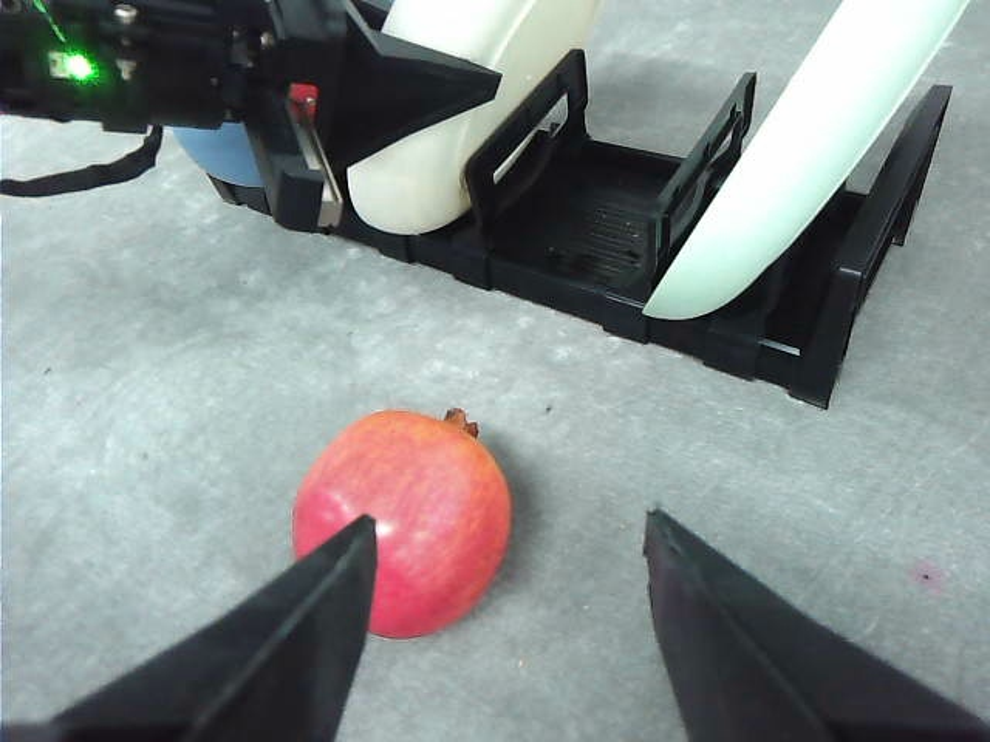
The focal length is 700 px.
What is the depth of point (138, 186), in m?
0.508
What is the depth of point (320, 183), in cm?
23.5
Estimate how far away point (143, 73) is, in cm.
23.0
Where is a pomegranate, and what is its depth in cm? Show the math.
Location: (418, 472)
Edges: (335, 439), (485, 589)
Size in pixels = √((485 - 335)² + (589 - 439)²) = 212 px
Actual size ≈ 7.5 cm
Distance from the camera = focal length × actual size / size in pixels = 700 × 7.5 / 212 = 24.8 cm
